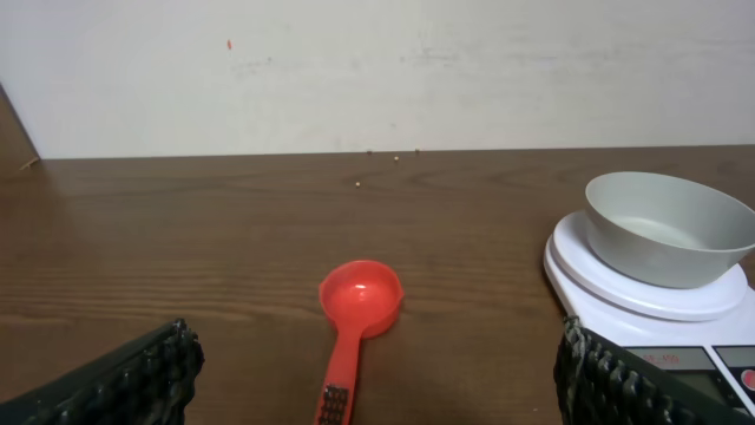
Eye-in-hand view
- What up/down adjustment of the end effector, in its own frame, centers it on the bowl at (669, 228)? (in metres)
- 0.091 metres down
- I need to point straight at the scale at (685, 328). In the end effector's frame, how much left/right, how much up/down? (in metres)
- 0.221 metres right and 0.123 metres down
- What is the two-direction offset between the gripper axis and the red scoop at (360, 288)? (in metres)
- 0.017 metres left and 0.128 metres down
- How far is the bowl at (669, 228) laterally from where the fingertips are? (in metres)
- 0.261 metres right
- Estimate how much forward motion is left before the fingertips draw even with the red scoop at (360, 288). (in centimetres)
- 19.3 centimetres
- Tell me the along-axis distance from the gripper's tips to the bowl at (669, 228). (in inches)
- 9.1 inches
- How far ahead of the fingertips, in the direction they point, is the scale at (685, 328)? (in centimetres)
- 13.9 centimetres
